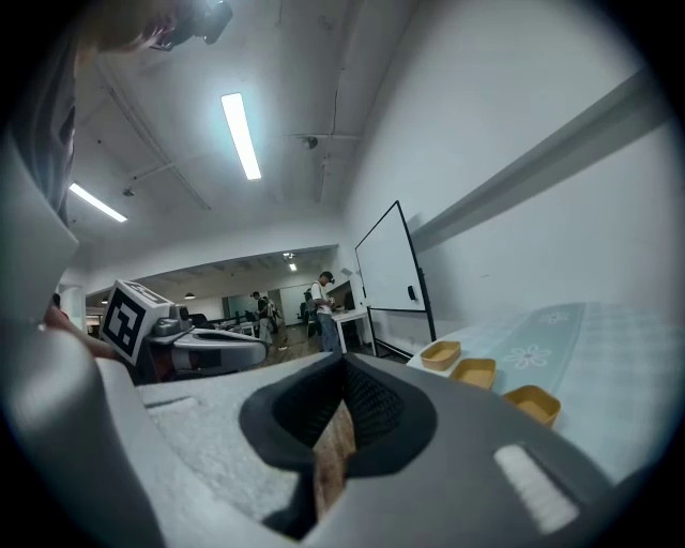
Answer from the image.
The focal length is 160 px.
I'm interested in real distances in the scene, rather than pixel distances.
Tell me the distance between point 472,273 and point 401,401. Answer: Roughly 4.4 ft.
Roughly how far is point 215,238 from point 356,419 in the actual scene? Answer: ~12.8 ft
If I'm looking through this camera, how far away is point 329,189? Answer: 10.1 ft, roughly.
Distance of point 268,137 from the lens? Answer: Point 268,137 sits about 5.5 ft away.
